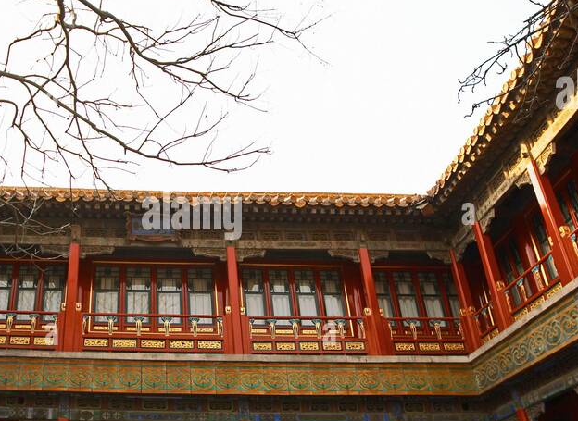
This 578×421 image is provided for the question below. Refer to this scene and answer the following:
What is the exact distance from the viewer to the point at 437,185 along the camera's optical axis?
39.4 ft

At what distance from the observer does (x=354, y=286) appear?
12.6 meters

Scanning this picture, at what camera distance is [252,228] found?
11945 millimetres

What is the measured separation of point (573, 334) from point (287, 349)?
4.57m

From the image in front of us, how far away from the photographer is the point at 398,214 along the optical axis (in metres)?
12.4

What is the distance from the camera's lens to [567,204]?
421 inches

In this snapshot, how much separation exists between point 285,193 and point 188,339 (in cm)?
370

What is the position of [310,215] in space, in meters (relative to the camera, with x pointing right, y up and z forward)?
(0.38, -0.12, 12.05)

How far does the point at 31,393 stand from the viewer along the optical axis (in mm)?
9333

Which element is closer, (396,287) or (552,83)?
(552,83)

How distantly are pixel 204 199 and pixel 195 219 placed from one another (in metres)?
0.46

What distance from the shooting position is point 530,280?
1120 cm

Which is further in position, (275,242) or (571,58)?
(275,242)

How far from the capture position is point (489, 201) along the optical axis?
448 inches

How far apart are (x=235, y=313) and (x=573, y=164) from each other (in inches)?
238

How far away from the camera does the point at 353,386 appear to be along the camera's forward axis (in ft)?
34.5

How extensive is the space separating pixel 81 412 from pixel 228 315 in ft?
10.3

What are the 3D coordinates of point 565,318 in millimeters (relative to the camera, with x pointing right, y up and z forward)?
(3841, -1575, 9098)

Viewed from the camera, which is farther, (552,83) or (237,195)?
(237,195)

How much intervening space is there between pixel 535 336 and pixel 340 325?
343 centimetres

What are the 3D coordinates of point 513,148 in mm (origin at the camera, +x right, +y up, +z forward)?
(3648, 986, 10794)
